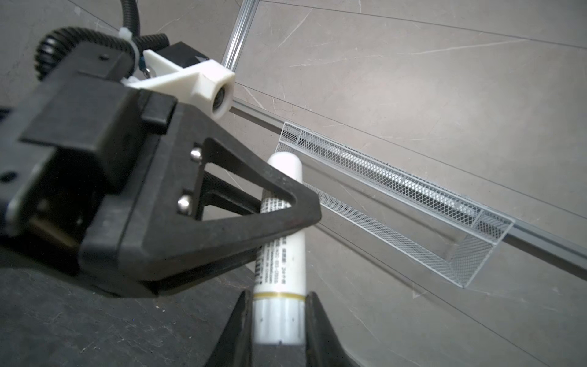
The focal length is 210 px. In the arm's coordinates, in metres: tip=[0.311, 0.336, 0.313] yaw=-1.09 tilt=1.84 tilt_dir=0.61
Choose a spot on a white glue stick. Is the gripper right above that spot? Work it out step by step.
White glue stick: pixel (281, 254)
Spot straight below the gripper: (278, 301)
Offset right in the image ≈ -0.007 m
Offset up in the image ≈ 0.001 m
Image right, in the arm's axes = (cos(yaw), sin(yaw)) = (cos(-1.09), sin(-1.09)) = (0.462, -0.887)
Image up, in the arm's axes = (-sin(yaw), cos(yaw)) = (0.887, 0.462)
Move = offset right * image right + offset up * image up = -0.007 * (0.462, -0.887) + 0.001 * (0.887, 0.462) = (-0.002, 0.007) m
New position = tip + move = (0.311, 0.336) + (-0.002, 0.007) = (0.309, 0.343) m
Length of the move = sqrt((-0.002)^2 + 0.007^2) = 0.007 m
Lined up (within 0.02 m)? 0.007 < 0.02, so yes
